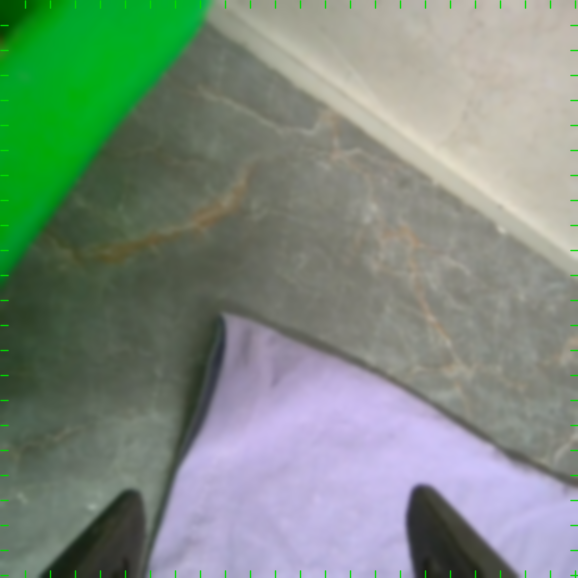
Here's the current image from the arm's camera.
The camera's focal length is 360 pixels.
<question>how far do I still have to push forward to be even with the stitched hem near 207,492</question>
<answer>approx. 3.4 centimeters</answer>
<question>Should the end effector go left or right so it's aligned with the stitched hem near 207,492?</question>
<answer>left</answer>
